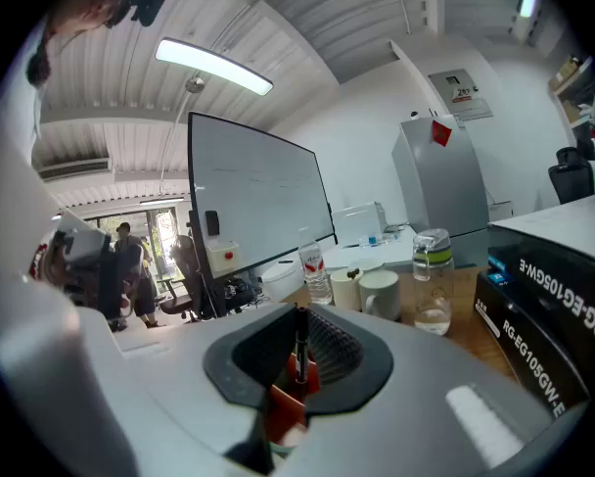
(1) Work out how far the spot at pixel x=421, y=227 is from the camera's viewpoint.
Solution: ~36.7 inches
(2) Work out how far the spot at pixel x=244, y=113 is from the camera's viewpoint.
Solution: ~75.1 inches
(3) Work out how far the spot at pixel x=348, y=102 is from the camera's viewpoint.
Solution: ~55.6 inches
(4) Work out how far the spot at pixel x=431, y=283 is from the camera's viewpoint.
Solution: ~6.7 inches
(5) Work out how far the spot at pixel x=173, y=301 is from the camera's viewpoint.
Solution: ~61.1 inches
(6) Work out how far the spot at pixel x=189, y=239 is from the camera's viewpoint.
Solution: ~51.0 inches
